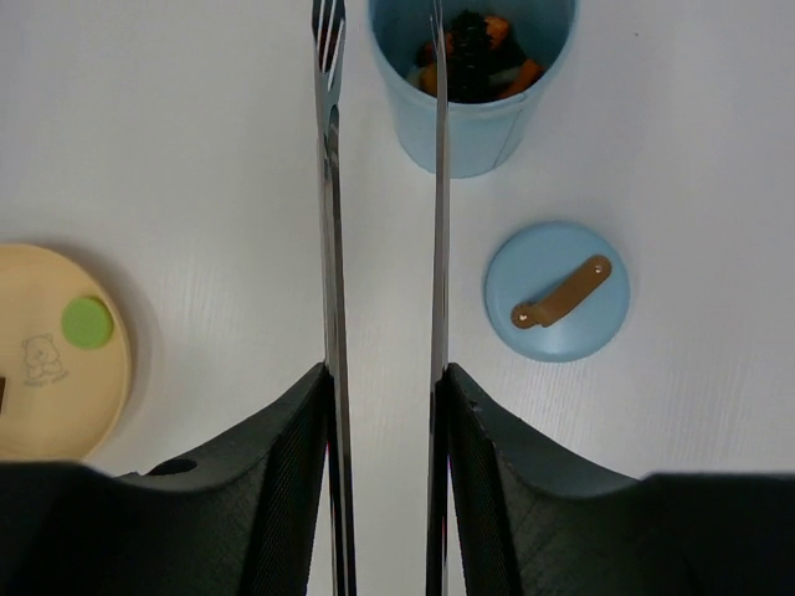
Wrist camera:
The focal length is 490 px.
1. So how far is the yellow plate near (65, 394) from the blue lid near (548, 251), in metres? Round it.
Estimated: 0.43 m.
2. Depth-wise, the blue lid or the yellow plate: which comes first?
The blue lid.
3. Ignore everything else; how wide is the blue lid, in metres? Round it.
My estimate is 0.11 m.
